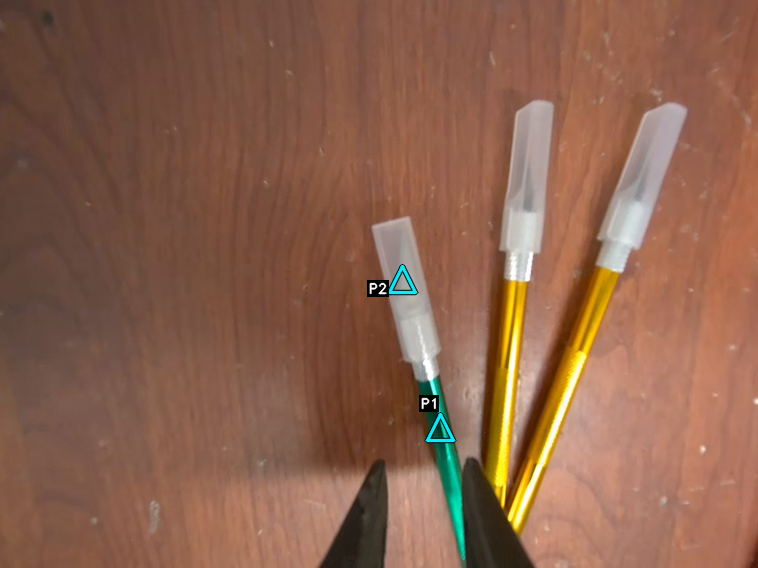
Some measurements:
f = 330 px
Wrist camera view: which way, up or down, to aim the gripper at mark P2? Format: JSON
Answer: {"value": "up"}
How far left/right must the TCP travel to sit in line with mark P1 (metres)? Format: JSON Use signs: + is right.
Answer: {"right_m": 0.004}
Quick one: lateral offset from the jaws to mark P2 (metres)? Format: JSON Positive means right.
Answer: {"right_m": -0.008}
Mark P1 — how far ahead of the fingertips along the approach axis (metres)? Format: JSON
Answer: {"value_m": 0.016}
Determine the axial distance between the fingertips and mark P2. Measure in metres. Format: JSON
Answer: {"value_m": 0.031}
